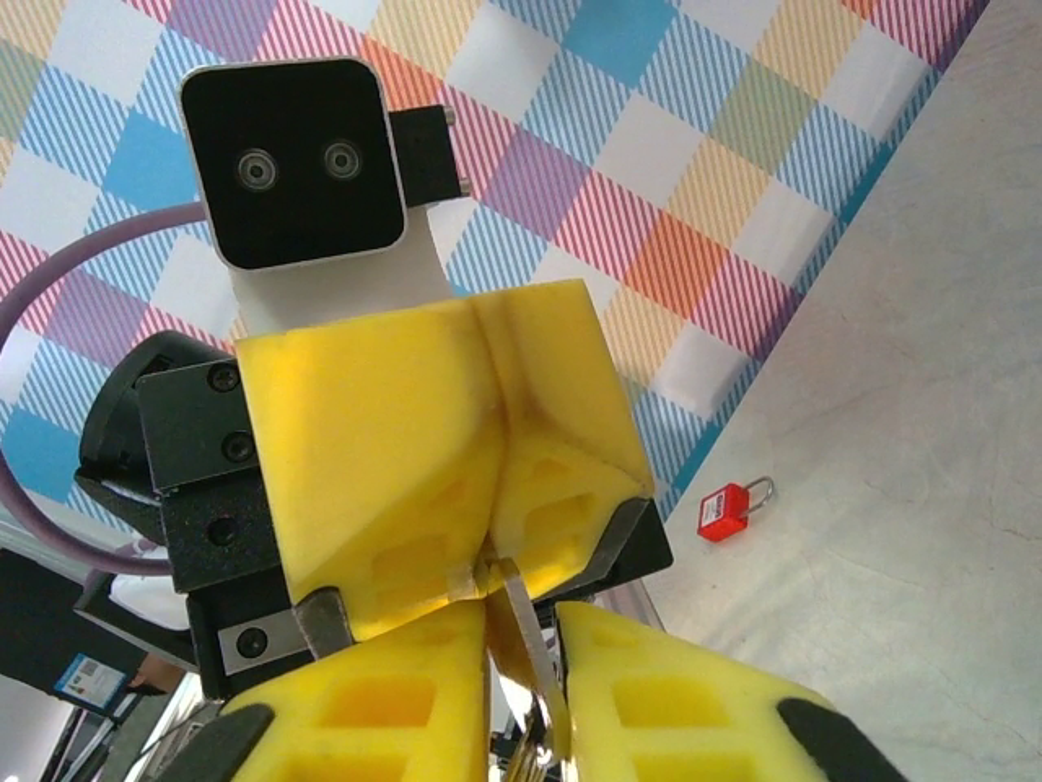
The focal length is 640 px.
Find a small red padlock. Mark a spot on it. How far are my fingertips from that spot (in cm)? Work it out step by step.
Where the fingertips would meet: pixel (523, 634), depth ≈ 9.3 cm
Small red padlock: pixel (725, 512), depth ≈ 55.3 cm
Forward = object depth - fingertip depth = 55.3 - 9.3 = 46.0 cm
Right of the fingertips ≈ 18.2 cm
Down from the fingertips ≈ 6.8 cm
Total distance = √(forward² + right² + down²) = √(46.0² + 18.2² + 6.8²) = 49.9 cm
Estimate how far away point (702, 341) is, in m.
0.71
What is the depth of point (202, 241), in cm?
67.1
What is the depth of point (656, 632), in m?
0.08
